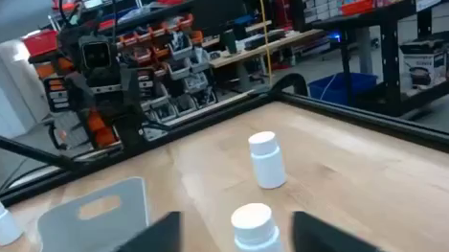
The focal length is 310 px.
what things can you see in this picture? there are white bottles, a grey board with a handle slot, dark gripper fingers, a black frame, and shelves, bins and workshop gear in the background.
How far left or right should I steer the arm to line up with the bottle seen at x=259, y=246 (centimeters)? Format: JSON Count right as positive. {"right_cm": 3.4}
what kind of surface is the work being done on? it's a light wooden tabletop with a black frame around it.
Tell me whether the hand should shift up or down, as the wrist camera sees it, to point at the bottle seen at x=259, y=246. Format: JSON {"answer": "down"}
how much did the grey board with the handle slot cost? can't tell from a photo
